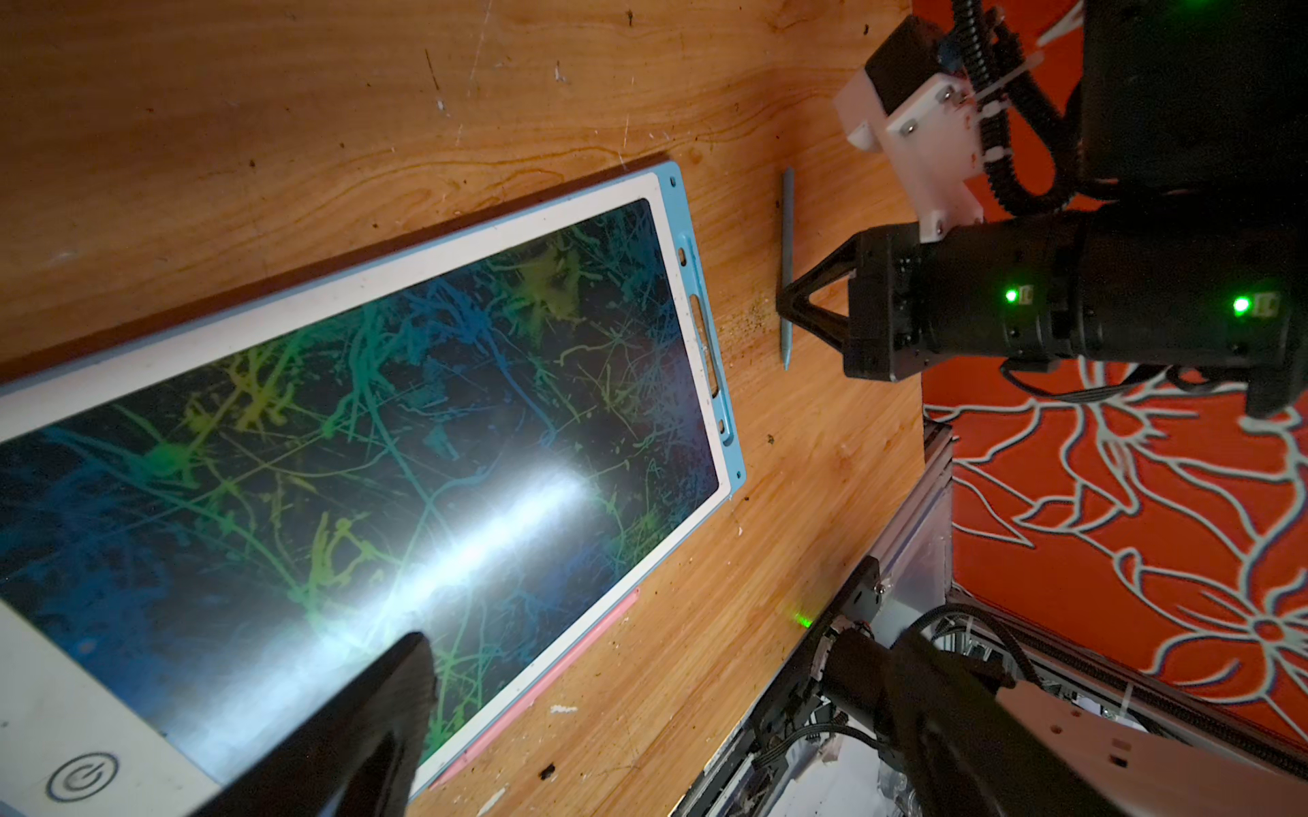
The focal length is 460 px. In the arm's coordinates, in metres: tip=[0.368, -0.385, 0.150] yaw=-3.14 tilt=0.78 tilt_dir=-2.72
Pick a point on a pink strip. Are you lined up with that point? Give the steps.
Pink strip: at (537, 691)
Spot straight below the gripper: (459, 489)
Error right in the image ≈ 0.031 m
Error up in the image ≈ -0.108 m
Image right, in the arm's axes = (cos(yaw), sin(yaw)) = (cos(-3.14), sin(-3.14)) = (-1.000, -0.002)
Image up, in the arm's axes = (-sin(yaw), cos(yaw)) = (0.002, -1.000)
Move = error right × image right + error up × image up = 0.031 × (-1.000, -0.002) + (-0.108) × (0.002, -1.000) = (-0.031, 0.108) m
Goal = tip + move = (0.368, -0.385) + (-0.031, 0.108) = (0.337, -0.277) m
Length of the move = √((-0.031)² + 0.108²) = 0.112 m
Lined up (within 0.02 m)? 0.112 ≥ 0.02, so no
